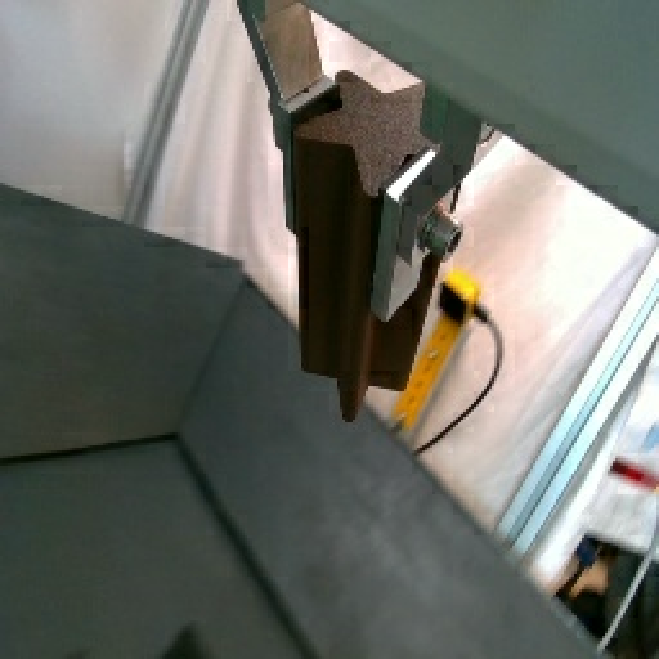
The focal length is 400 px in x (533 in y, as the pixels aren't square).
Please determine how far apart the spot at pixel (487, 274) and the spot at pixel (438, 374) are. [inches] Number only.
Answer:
5.0
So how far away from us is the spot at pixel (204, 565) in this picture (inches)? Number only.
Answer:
16.6
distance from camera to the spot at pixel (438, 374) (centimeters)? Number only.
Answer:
54.9
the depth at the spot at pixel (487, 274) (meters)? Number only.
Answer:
0.562
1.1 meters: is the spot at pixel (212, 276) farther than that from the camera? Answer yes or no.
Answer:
no
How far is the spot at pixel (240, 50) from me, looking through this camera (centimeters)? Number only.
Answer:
81.7
